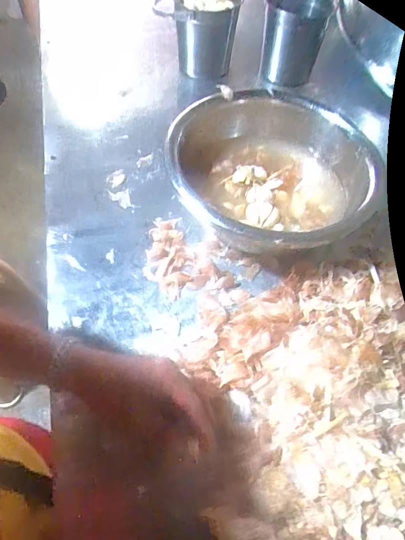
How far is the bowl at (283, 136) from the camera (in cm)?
54.6
